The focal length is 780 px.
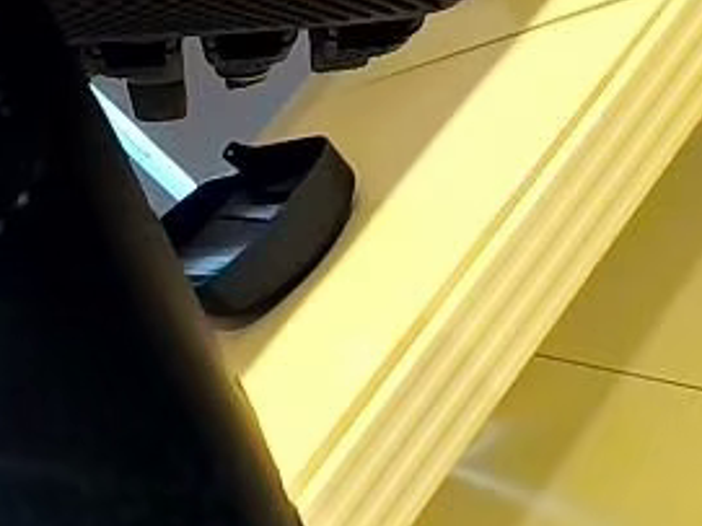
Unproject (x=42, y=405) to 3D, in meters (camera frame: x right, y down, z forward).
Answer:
(-0.025, 0.012, 0.061)

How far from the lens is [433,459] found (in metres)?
0.368

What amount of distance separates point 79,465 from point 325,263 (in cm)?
41.4

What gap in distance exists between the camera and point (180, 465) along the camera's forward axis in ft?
0.226

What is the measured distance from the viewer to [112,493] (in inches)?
2.58

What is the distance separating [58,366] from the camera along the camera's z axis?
2.37 inches

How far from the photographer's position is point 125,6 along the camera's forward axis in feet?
0.228

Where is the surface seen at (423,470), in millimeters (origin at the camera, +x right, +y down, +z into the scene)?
(29, 90, 366)

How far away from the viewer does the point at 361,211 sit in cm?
49.1

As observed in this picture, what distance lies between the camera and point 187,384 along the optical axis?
6.9 centimetres

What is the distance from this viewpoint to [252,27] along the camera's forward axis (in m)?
0.081

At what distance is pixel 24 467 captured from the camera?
0.062m

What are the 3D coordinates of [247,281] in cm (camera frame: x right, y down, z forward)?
(-6.1, 1.0, 46.1)
